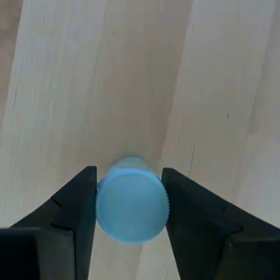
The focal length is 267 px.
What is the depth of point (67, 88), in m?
0.150
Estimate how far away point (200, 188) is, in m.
0.082
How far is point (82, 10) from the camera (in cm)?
14.7
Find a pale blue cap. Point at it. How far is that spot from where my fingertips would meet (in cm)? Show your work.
Where the fingertips would meet: pixel (132, 181), depth ≈ 11.0 cm
Pale blue cap: pixel (130, 199), depth ≈ 9.3 cm
Forward = object depth - fingertip depth = 9.3 - 11.0 = -1.7 cm
Right of the fingertips ≈ -0.3 cm
Down from the fingertips ≈ 0.4 cm
Total distance = √(forward² + right² + down²) = √((-1.7)² + (-0.3)² + 0.4²) = 1.8 cm
